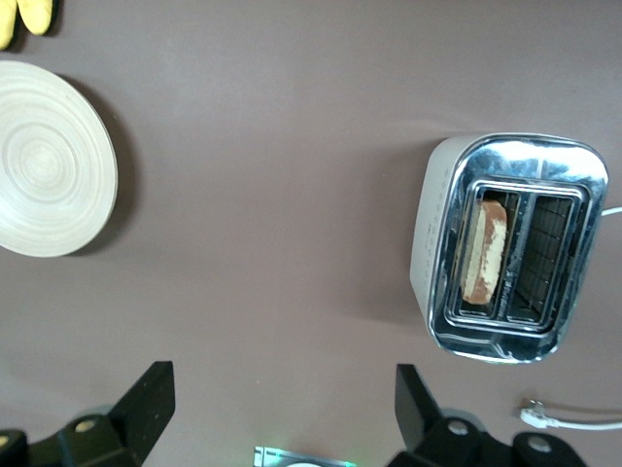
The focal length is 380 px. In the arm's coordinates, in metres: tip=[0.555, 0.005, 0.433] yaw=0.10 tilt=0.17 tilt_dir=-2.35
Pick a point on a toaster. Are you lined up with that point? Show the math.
Toaster: pixel (547, 180)
Going straight down, the gripper lands at: (339, 212)
Gap right in the picture: about 0.214 m
Gap up in the picture: about 0.064 m
Picture right, in the arm's axes = (cos(yaw), sin(yaw)) = (cos(0.10), sin(0.10)) = (0.995, 0.100)
Picture up, in the arm's axes = (-sin(yaw), cos(yaw)) = (-0.100, 0.995)
Move = gap right * picture right + gap up * picture up = 0.214 * (0.995, 0.100) + 0.064 * (-0.100, 0.995) = (0.207, 0.085) m
Goal = tip + move = (0.555, 0.005) + (0.207, 0.085) = (0.762, 0.090) m
Length of the move = sqrt(0.207^2 + 0.085^2) = 0.224 m
Lined up (within 0.02 m)? 0.224 >= 0.02, so no
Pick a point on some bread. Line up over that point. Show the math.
Bread: pixel (489, 223)
Going straight down, the gripper lands at: (339, 212)
Gap right in the picture: about 0.152 m
Gap up in the picture: about 0.026 m, ignoring height (the point only appears below the landing spot because of the viewpoint)
Picture right, in the arm's axes = (cos(yaw), sin(yaw)) = (cos(0.10), sin(0.10)) = (0.995, 0.100)
Picture up, in the arm's axes = (-sin(yaw), cos(yaw)) = (-0.100, 0.995)
Move = gap right * picture right + gap up * picture up = 0.152 * (0.995, 0.100) + 0.026 * (-0.100, 0.995) = (0.149, 0.041) m
Goal = tip + move = (0.555, 0.005) + (0.149, 0.041) = (0.704, 0.046) m
Length of the move = sqrt(0.149^2 + 0.041^2) = 0.155 m
Lined up before moving (within 0.02 m)? 0.155 >= 0.02, so no
